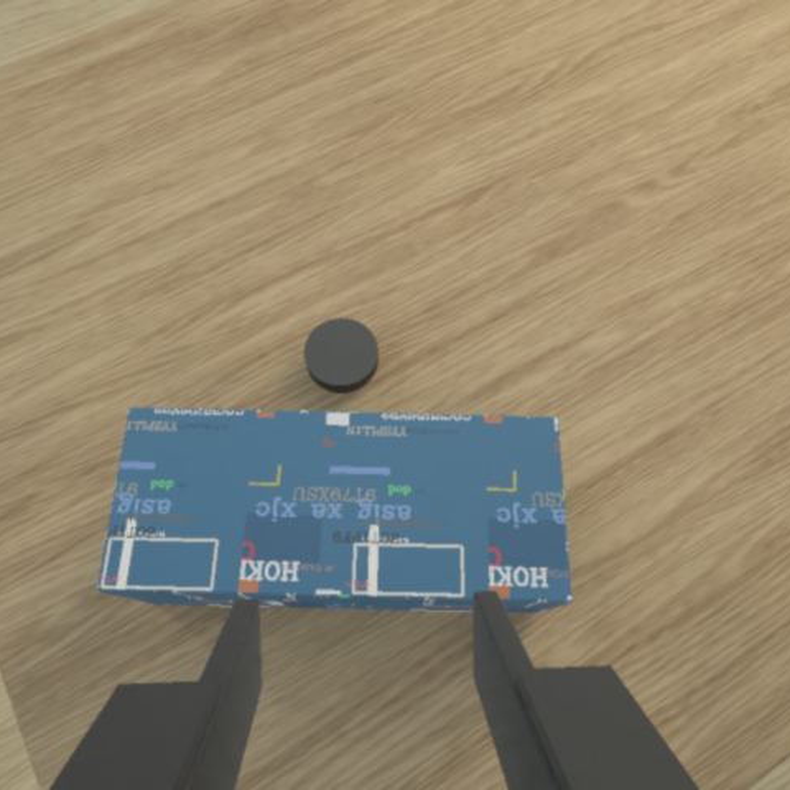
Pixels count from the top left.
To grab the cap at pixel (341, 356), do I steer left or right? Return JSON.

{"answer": "left"}

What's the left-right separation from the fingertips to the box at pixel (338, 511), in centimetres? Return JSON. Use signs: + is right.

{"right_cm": -1.0}

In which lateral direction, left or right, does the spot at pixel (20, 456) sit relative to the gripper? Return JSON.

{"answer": "left"}

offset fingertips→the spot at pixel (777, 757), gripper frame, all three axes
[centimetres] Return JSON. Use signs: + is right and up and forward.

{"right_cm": 17.3, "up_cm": -11.3, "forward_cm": 11.0}

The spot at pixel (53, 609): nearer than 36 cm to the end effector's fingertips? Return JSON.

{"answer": true}

